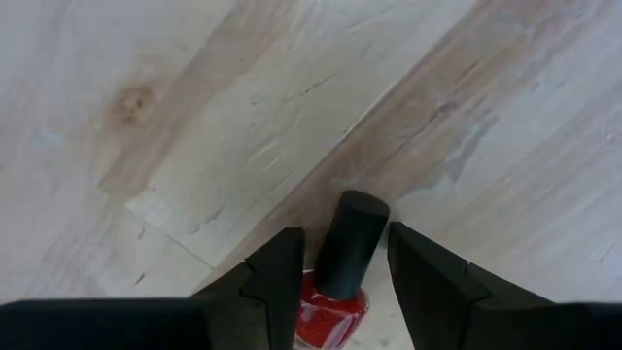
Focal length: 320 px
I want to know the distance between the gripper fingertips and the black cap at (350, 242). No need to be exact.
1 cm

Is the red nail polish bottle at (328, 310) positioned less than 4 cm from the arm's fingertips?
yes

